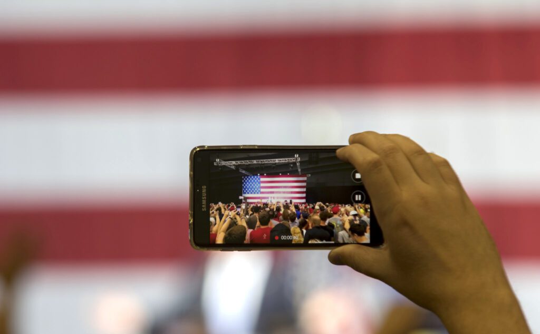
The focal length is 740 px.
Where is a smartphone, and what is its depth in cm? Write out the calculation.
Location: (276, 197)
Edge pixels: (190, 190), (374, 212)
Size in pixels = √((374 - 190)² + (212 - 190)²) = 185 px
True size ≈ 14.2 cm
Depth = focal length × true size / size in pixels = 740 × 14.2 / 185 = 56.8 cm
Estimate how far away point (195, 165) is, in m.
0.576
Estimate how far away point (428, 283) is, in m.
0.459
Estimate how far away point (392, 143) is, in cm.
47.4
